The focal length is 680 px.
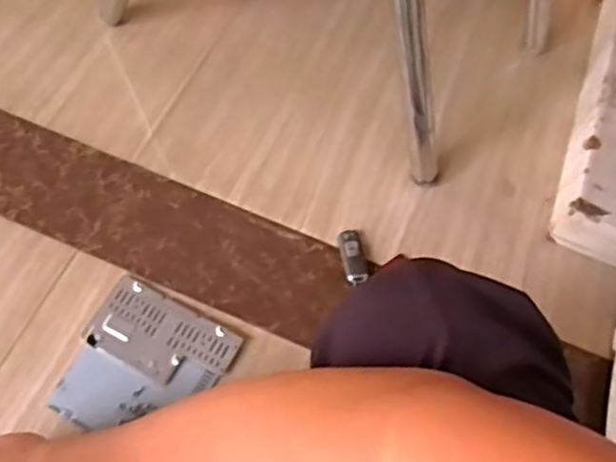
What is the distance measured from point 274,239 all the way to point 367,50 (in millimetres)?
395

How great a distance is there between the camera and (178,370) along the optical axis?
0.815m

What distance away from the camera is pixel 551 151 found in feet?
3.547

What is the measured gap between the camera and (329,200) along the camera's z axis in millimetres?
971

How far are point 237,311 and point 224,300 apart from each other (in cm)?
2.2

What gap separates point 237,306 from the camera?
87.3cm

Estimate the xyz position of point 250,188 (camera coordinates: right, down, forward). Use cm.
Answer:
(-8.2, -6.1, 96.8)

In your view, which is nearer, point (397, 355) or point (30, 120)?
point (397, 355)

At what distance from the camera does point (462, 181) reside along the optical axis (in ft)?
3.388

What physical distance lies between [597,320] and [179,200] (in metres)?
0.604

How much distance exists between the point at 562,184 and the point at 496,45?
0.999 ft

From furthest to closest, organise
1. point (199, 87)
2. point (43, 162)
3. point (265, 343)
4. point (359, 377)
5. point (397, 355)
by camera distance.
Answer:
1. point (199, 87)
2. point (43, 162)
3. point (265, 343)
4. point (397, 355)
5. point (359, 377)

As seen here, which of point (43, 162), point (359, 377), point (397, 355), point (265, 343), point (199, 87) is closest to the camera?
point (359, 377)

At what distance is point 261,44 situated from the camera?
110.2cm

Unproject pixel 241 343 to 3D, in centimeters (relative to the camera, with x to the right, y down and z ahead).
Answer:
(-8.3, 13.8, 84.2)

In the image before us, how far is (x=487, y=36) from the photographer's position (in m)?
1.214

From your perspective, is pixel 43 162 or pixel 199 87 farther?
pixel 199 87

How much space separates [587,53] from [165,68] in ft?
2.361

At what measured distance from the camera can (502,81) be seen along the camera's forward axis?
1.134m

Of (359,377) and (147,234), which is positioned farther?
(147,234)

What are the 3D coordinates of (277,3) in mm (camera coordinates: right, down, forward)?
(-53, -390, 1157)

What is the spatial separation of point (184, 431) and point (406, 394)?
120mm

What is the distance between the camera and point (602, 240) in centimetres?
93.3
